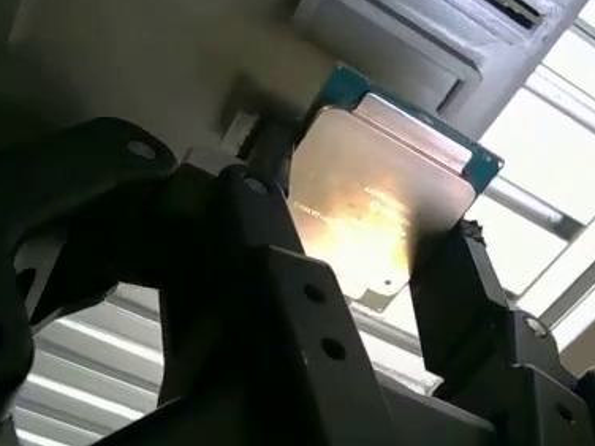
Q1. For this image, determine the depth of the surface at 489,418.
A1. About 9.7 cm.

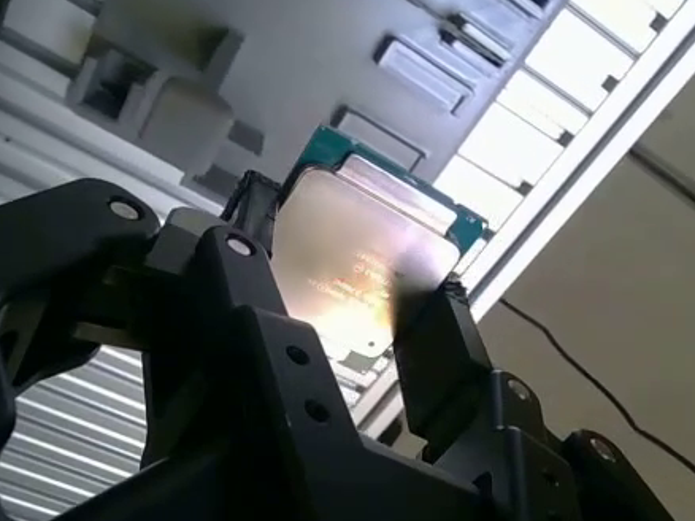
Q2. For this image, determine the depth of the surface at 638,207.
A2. About 135.5 cm.

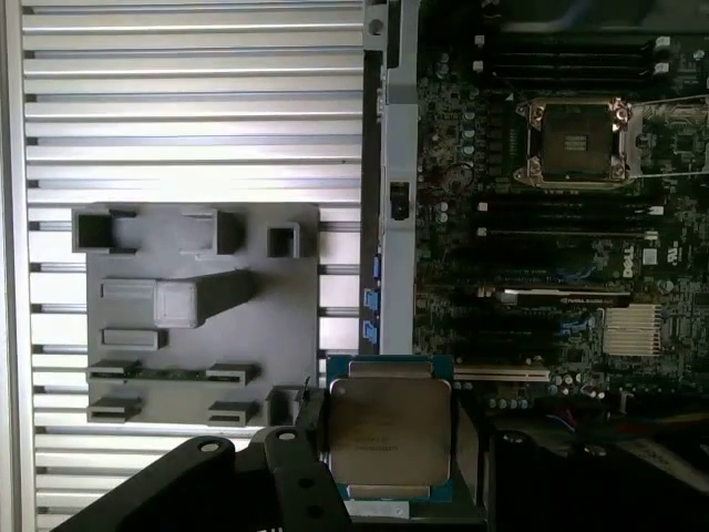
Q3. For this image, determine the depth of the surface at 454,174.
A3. About 37.4 cm.

